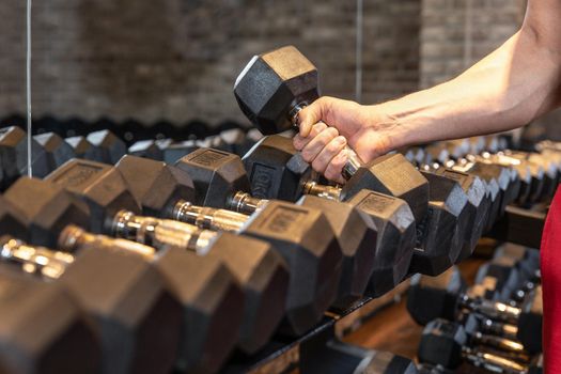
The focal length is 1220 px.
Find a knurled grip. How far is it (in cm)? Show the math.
Location: (349, 152)
Opposite edges: (293, 108), (356, 170)
Apparent size = √((356 − 293)² + (170 − 108)²) = 88 px
Actual size ≈ 11.2 cm
Depth = focal length × actual size / apparent size = 1220 × 11.2 / 88 = 155.3 cm
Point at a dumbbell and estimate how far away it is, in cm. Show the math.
Location: (268, 227)
Opposite edges: (52, 173), (339, 274)
Apparent size = √((339 − 52)² + (274 − 173)²) = 304 px
Actual size ≈ 29.5 cm
Depth = focal length × actual size / apparent size = 1220 × 29.5 / 304 = 118.4 cm
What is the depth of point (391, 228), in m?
1.310
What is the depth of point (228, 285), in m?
1.081
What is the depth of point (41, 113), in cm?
181.3
